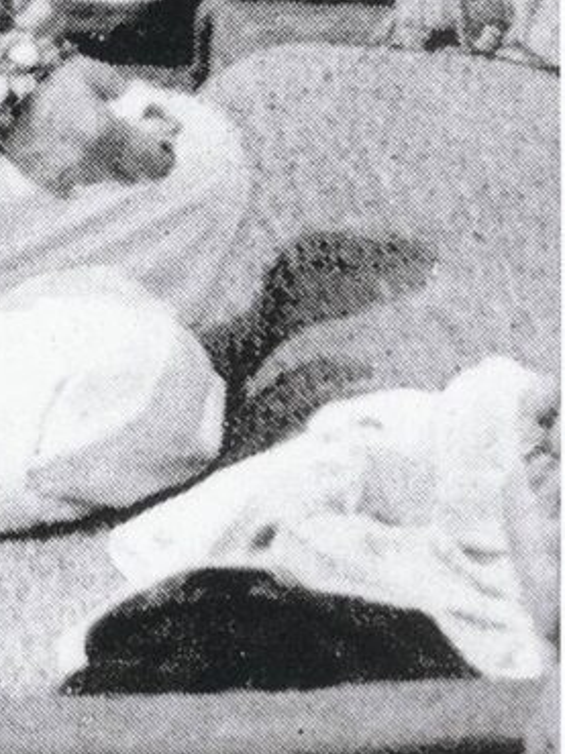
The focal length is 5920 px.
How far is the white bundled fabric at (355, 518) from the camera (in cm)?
415.0
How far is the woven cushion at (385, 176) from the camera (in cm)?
454.6
